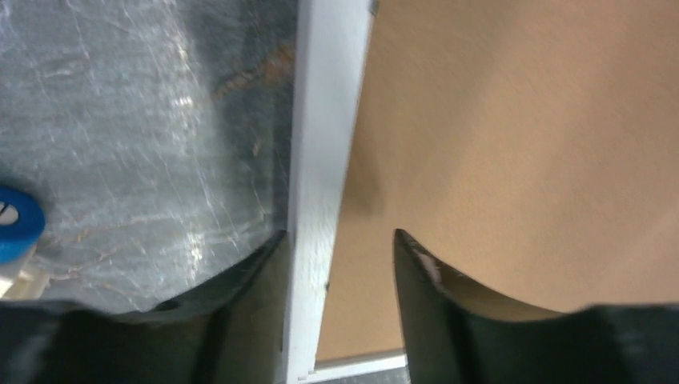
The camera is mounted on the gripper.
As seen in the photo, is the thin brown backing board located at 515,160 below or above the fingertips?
The thin brown backing board located at 515,160 appears above the fingertips in the photo.
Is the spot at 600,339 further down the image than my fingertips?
Yes.
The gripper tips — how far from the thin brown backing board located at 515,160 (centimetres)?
The thin brown backing board located at 515,160 is 9.0 cm away.
